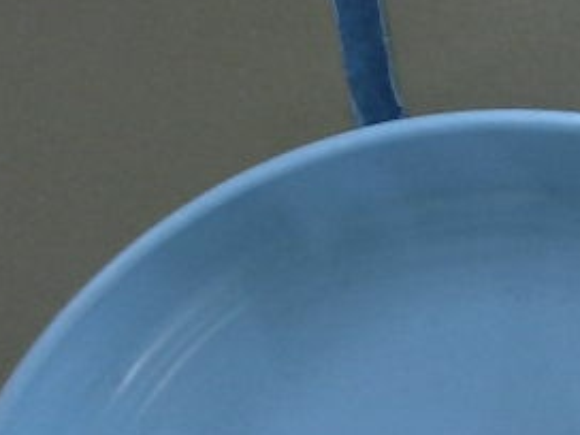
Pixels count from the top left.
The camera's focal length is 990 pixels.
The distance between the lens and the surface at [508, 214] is 6.5 in.
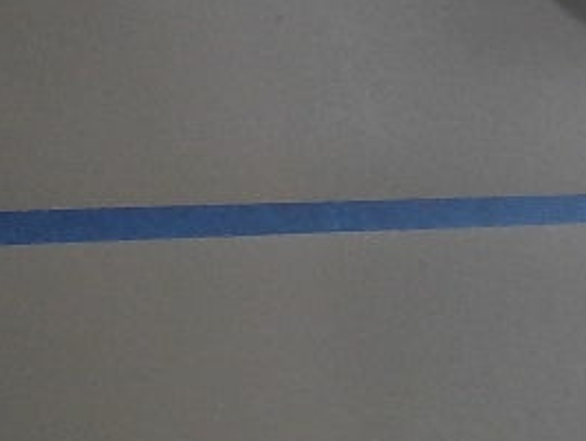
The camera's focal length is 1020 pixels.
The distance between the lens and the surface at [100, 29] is 12.1 in.
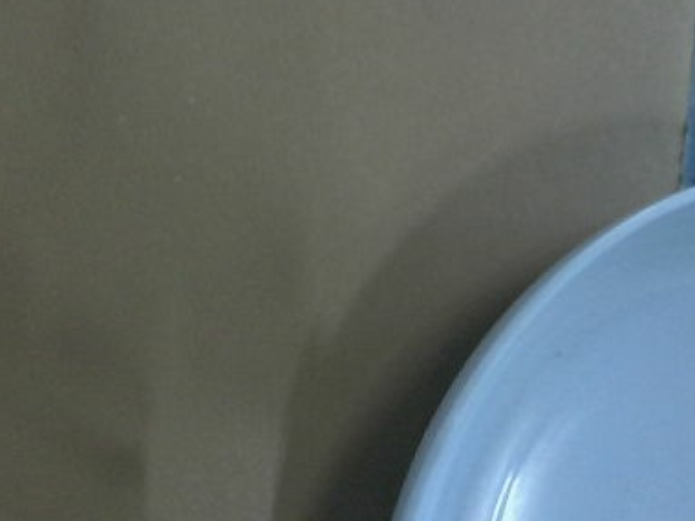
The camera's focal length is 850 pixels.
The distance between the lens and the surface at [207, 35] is 6.6 in.
